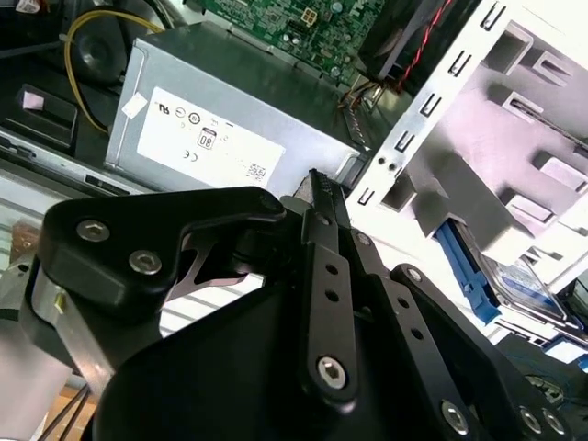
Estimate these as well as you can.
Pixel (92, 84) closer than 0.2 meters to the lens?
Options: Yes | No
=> No
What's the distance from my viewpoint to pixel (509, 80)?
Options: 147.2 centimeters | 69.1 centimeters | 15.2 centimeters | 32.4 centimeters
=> 32.4 centimeters
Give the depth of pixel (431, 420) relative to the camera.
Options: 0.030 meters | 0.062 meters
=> 0.062 meters
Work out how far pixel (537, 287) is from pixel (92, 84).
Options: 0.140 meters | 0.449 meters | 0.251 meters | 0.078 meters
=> 0.449 meters
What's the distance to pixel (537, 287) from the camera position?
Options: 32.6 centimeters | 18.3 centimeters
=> 32.6 centimeters
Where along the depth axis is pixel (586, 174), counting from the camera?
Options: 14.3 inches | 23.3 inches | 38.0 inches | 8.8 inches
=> 14.3 inches
